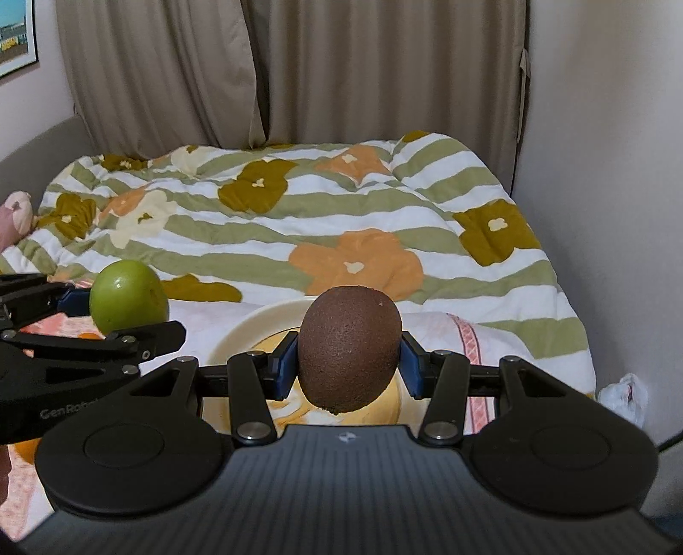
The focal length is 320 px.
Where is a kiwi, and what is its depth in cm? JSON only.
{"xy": [349, 348], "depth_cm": 11.5}
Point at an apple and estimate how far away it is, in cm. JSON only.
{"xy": [128, 297], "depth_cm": 14.2}
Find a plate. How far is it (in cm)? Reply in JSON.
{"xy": [252, 331], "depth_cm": 30.8}
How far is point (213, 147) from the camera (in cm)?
115.4
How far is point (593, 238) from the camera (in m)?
0.684
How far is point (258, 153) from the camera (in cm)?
106.8
